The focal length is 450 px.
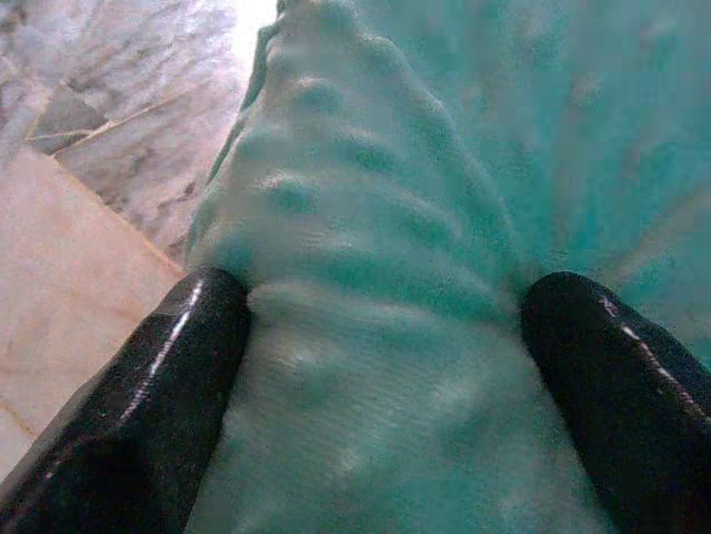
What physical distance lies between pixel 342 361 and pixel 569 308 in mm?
44

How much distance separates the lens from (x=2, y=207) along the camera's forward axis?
0.53 metres

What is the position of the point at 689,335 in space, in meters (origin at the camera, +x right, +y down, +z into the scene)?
(0.070, 0.015, 0.095)

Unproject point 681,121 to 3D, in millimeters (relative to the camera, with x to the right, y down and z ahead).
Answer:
(71, -32, 100)

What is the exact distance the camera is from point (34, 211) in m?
0.54

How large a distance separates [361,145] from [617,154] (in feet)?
0.19

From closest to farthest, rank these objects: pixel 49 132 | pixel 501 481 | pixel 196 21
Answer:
pixel 501 481 < pixel 49 132 < pixel 196 21

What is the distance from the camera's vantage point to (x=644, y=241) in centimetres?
9.9

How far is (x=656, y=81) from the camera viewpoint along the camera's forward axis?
0.335 feet

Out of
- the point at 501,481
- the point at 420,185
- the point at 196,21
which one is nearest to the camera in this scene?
the point at 501,481

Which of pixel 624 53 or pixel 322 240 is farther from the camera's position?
pixel 624 53

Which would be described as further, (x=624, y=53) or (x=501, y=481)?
(x=624, y=53)

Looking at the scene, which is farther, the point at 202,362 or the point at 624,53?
the point at 624,53

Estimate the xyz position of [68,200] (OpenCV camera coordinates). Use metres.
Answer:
(-0.360, -0.081, 0.557)

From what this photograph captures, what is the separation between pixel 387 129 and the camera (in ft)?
0.32

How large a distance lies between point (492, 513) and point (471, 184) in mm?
63

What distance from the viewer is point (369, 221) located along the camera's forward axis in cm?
8.6

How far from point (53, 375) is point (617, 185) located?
0.52 metres

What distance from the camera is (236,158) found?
0.10m

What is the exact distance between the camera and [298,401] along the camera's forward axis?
71 mm

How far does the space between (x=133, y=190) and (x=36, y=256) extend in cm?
13.6

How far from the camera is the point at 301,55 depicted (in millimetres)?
108
